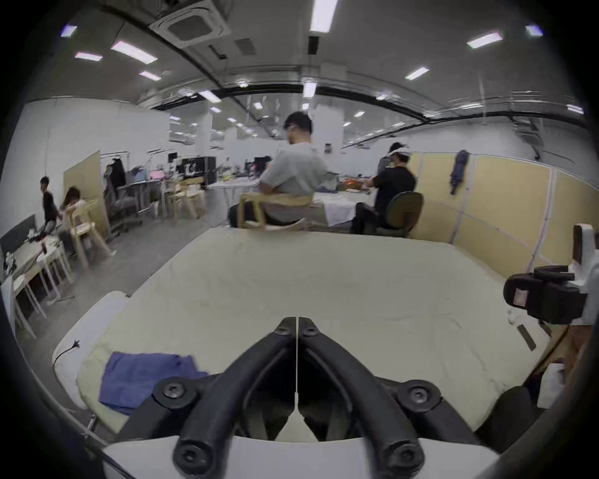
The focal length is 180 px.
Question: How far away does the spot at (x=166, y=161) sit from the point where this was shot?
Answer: 3.86 m

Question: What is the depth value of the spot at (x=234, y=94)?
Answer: 4.54 m

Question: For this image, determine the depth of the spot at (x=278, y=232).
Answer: 1.08 m

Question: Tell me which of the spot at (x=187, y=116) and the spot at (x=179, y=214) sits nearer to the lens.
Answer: The spot at (x=179, y=214)

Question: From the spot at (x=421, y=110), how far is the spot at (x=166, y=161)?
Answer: 9.51 m

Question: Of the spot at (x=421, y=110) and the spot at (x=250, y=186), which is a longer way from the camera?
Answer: The spot at (x=421, y=110)

